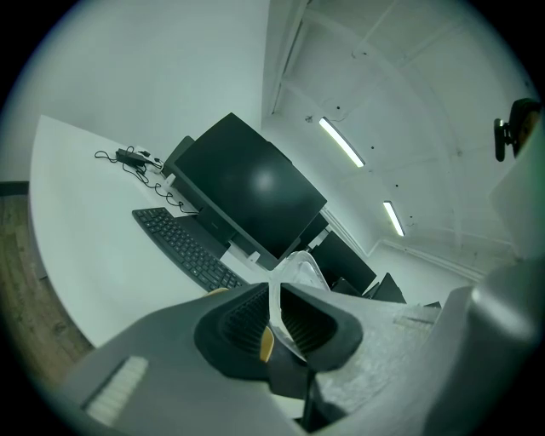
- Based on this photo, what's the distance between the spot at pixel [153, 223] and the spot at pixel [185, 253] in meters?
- roughly 0.12 m
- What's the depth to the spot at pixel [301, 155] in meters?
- roughly 2.92 m
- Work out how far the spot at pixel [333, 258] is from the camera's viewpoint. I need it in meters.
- roughly 0.87 m
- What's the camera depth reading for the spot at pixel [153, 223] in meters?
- roughly 0.26 m
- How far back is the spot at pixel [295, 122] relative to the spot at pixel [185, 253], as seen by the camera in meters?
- roughly 2.47 m
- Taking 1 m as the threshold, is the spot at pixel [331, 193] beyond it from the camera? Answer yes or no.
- yes
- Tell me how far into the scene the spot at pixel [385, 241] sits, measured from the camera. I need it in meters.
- roughly 3.04 m
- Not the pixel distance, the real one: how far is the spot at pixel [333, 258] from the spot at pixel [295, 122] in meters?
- roughly 3.30 m
